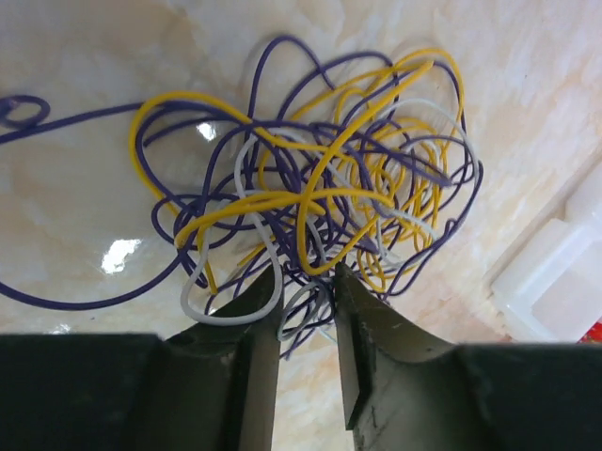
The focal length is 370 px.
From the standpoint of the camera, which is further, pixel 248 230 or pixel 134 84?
pixel 248 230

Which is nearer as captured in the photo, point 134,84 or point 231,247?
point 134,84

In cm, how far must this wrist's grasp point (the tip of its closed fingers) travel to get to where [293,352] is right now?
10.6

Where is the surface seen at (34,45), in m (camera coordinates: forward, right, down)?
(0.088, -0.065, -0.044)

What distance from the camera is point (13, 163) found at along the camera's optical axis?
0.320 feet

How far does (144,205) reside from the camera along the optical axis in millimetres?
125

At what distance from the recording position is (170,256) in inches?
5.60

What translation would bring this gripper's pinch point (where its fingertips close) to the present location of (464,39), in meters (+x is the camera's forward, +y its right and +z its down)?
(0.022, 0.074, -0.107)

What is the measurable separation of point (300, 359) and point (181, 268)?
0.129 metres

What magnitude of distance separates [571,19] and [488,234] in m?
0.165

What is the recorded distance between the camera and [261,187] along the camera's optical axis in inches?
5.53

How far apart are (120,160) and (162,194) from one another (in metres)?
0.017

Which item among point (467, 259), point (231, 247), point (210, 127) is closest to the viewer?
point (210, 127)

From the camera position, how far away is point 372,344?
7.0 cm

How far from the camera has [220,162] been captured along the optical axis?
0.133 meters

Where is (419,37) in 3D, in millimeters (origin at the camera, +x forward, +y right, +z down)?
(155, 48, -80)

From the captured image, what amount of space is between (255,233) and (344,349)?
2.88 inches

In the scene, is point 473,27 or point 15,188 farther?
point 473,27

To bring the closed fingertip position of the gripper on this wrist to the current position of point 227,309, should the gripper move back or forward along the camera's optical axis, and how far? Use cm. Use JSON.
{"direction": "back", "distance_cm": 5.2}

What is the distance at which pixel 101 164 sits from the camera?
110 millimetres

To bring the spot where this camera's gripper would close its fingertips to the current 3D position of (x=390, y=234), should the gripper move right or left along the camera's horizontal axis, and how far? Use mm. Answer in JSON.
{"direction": "right", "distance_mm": 47}

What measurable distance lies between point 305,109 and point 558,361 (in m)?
0.124

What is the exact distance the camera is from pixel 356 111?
15.4 cm

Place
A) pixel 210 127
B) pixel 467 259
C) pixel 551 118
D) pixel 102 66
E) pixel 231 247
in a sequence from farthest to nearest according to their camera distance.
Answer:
pixel 467 259
pixel 551 118
pixel 231 247
pixel 210 127
pixel 102 66

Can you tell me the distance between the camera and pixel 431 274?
0.958ft

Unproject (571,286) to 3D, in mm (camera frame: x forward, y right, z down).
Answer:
(474, 346, 78)

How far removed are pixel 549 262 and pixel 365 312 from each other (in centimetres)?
34.4
